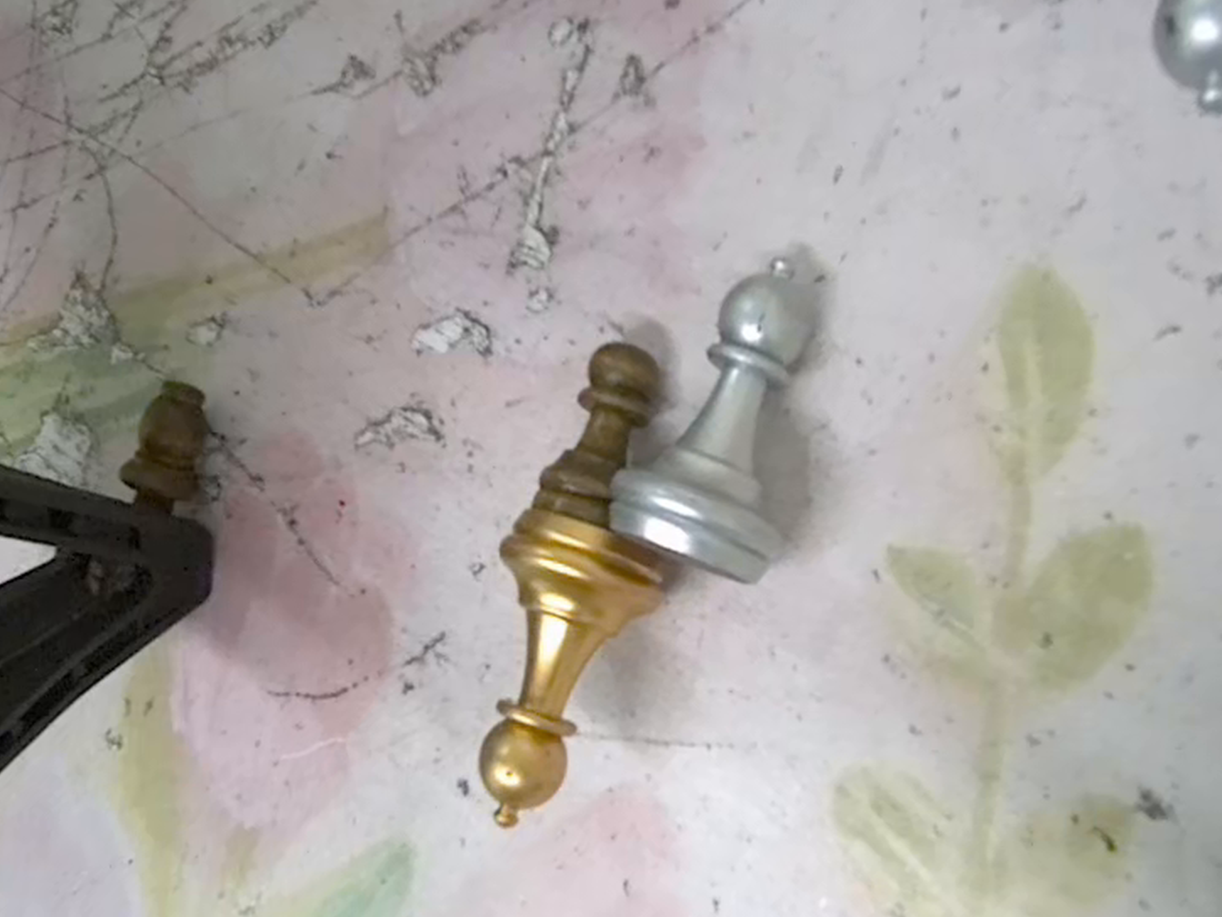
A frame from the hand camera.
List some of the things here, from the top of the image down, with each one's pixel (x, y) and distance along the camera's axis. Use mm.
brown chess pawn: [620, 397], 170 mm
silver chess pawn: [696, 504], 150 mm
gold chess piece: [581, 583], 161 mm

